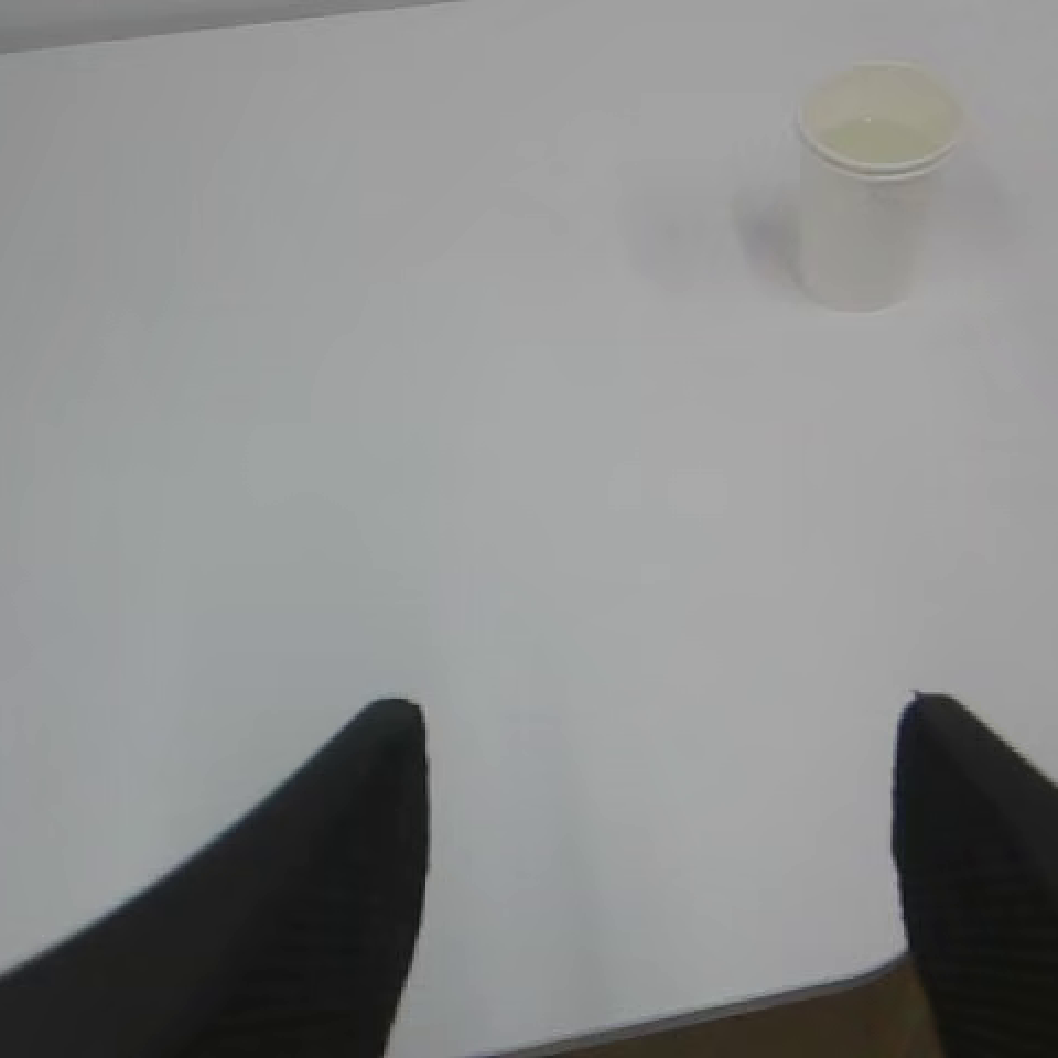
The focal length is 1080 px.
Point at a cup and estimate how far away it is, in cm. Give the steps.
Pixel: (878, 126)
Endpoints: (880, 65), (880, 307)
Size in pixels = 307 - 65 = 242 px
Physical size ~ 10.5 cm
Depth = focal length * physical size / size in pixels = 1080 * 10.5 / 242 = 46.9 cm
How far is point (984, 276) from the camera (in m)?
0.506
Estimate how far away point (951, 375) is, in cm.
46.7
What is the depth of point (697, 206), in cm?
54.6
